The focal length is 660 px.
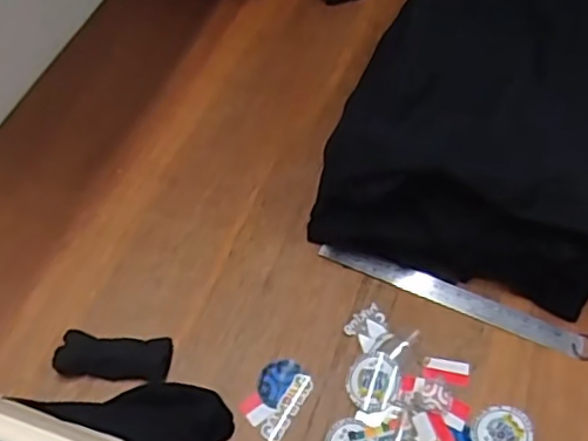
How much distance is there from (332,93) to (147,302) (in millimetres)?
435

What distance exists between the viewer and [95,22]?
113.2 centimetres

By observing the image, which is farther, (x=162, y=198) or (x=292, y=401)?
(x=162, y=198)

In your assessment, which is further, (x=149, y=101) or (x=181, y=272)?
(x=149, y=101)

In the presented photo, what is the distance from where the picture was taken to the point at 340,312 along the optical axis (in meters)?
0.80

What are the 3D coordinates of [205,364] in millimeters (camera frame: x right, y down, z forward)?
(-99, 161, 771)

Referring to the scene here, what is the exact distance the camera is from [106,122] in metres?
0.98

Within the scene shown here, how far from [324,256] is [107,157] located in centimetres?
34.8

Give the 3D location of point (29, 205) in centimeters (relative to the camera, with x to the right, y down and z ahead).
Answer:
(-36.1, -2.2, 93.2)

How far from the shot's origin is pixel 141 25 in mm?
1101

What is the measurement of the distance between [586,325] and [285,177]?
43.0 centimetres

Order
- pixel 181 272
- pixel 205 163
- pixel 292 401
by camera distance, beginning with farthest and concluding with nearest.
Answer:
pixel 205 163, pixel 181 272, pixel 292 401

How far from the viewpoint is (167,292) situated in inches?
32.44

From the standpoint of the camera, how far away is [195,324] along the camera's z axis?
800 millimetres

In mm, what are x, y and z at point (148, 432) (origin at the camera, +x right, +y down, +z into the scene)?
(-150, 219, 719)

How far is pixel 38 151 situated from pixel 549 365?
0.75m

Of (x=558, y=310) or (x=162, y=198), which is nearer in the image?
(x=558, y=310)

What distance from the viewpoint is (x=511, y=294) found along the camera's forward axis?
2.593 feet

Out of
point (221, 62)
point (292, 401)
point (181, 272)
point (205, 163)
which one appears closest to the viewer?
point (292, 401)

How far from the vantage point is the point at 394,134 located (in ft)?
2.49

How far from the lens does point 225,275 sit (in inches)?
33.04

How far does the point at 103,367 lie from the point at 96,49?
0.56 m

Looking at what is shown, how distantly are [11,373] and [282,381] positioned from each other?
1.046 feet
